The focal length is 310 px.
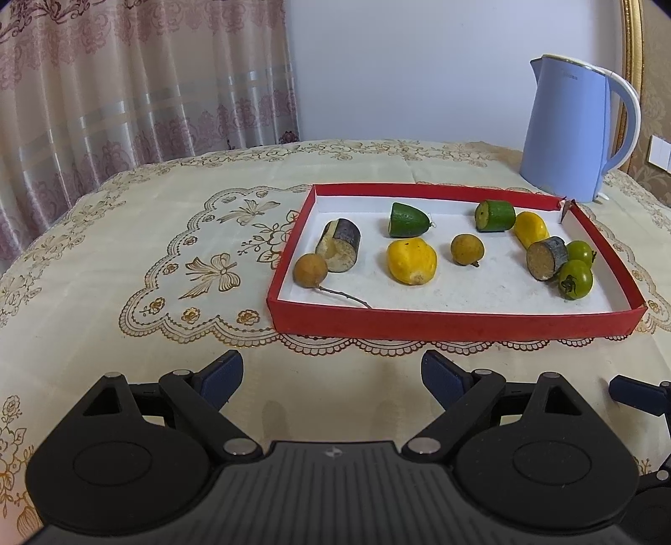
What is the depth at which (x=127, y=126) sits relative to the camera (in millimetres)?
676

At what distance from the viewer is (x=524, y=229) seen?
279 millimetres

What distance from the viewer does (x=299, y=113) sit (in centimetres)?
123.6

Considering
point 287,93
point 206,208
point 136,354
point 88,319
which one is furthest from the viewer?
point 287,93

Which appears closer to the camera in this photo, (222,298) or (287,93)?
(222,298)

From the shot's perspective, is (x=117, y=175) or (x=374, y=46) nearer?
(x=117, y=175)

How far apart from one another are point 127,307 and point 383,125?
1159 mm

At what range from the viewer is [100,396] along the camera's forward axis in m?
0.068

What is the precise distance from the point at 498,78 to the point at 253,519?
1277mm

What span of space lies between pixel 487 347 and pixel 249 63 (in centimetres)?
124.6

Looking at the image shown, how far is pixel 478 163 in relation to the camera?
1.606ft

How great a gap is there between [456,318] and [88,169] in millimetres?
970

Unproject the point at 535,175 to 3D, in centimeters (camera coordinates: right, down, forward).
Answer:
(33.0, -16.9, 41.6)

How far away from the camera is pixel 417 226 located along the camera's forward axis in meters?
0.290

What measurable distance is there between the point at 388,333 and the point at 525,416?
143mm

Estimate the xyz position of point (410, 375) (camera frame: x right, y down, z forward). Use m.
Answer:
(0.049, 0.062, 0.190)

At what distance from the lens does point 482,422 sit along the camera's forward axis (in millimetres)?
70

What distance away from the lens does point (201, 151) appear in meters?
0.918

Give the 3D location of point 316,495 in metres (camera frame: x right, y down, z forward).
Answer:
(-0.003, 0.038, 0.045)

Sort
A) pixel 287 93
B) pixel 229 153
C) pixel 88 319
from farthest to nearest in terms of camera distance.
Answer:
pixel 287 93, pixel 229 153, pixel 88 319

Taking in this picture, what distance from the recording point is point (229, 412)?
17.4 cm

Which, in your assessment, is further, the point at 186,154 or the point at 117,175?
the point at 186,154

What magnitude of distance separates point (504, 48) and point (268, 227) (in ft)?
3.639
